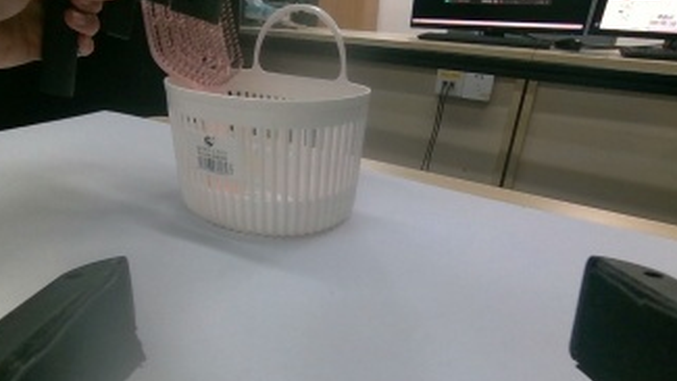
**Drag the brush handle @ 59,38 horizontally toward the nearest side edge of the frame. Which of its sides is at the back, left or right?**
right

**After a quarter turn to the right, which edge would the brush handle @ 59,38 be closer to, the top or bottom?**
top

